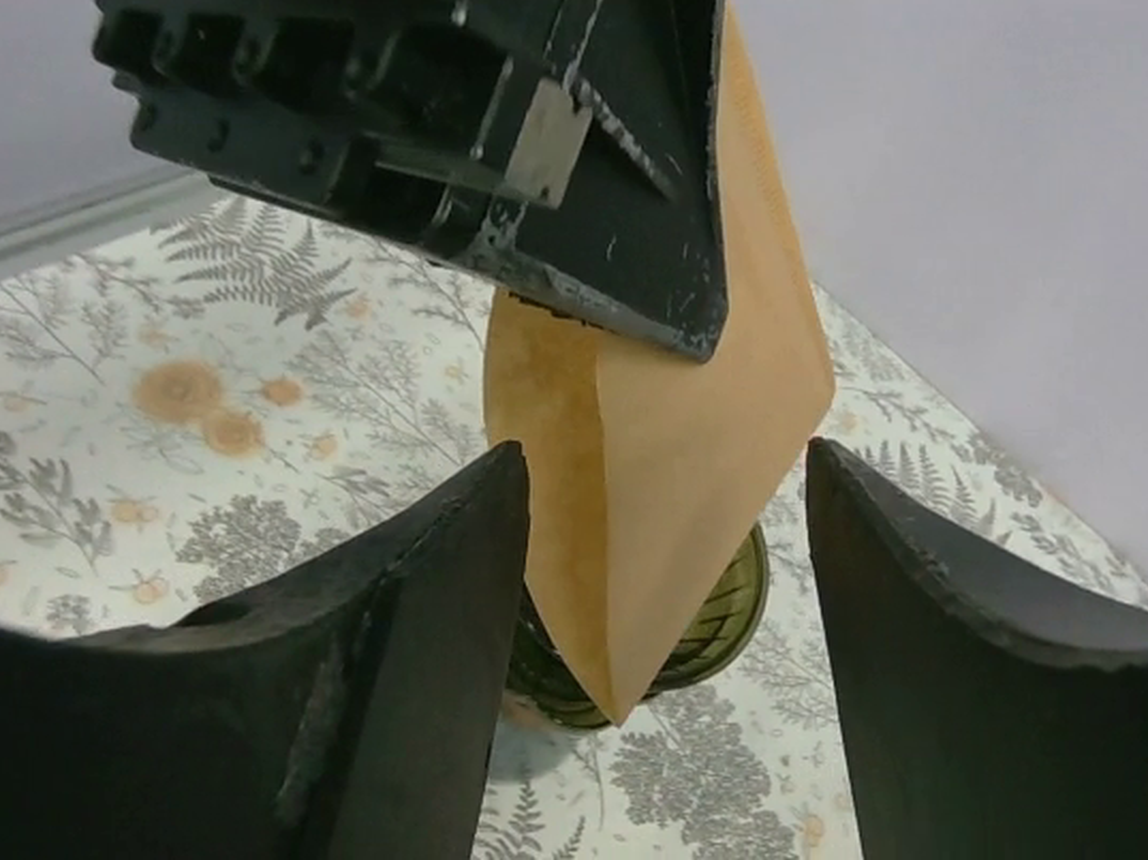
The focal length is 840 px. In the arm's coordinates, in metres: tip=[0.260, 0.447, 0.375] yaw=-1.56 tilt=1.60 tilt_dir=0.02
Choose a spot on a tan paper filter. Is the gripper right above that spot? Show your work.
Tan paper filter: pixel (659, 454)
Where the gripper would land: (637, 506)
Error right in the picture: about 0.004 m
Error up in the picture: about 0.011 m
Picture right, in the arm's axes = (cos(yaw), sin(yaw)) = (cos(-1.56), sin(-1.56)) = (0.011, -1.000)
Picture up, in the arm's axes = (-sin(yaw), cos(yaw)) = (1.000, 0.011)
Move = error right * picture right + error up * picture up = 0.004 * (0.011, -1.000) + 0.011 * (1.000, 0.011) = (0.011, -0.004) m
Goal = tip + move = (0.260, 0.447) + (0.011, -0.004) = (0.271, 0.443) m
Distance to move = sqrt(0.011^2 + (-0.004)^2) = 0.012 m
Lined up (within 0.02 m)? 0.012 < 0.02, so yes
